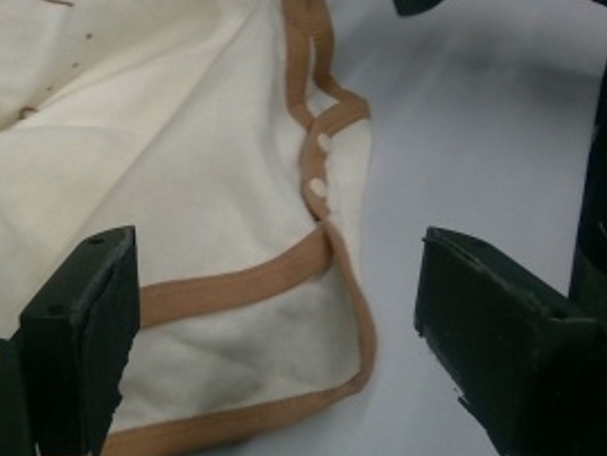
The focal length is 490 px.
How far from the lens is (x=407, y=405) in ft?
0.561

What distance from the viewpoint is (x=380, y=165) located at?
23.5cm

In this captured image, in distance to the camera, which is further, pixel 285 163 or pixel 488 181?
pixel 488 181

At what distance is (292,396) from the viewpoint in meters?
0.160

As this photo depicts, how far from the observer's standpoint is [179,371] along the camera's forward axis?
0.152 meters

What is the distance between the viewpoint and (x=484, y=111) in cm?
28.5

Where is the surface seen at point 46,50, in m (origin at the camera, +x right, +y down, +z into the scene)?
(-0.103, -0.072, 0.185)

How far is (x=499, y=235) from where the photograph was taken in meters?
0.232

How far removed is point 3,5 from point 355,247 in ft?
0.537

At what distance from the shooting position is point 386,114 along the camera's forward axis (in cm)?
26.0

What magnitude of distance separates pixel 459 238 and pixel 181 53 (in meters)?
0.189

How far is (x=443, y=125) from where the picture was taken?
268 mm

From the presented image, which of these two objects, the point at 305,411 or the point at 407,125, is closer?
the point at 305,411

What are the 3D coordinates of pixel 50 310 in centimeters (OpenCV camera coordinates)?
(-3.7, 1.2, 6.8)

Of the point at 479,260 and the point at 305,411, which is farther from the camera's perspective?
the point at 305,411

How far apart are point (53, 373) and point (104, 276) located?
0.019m

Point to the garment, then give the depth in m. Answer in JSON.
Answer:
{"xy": [98, 152], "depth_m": 0.189}

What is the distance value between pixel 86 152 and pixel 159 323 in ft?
0.264
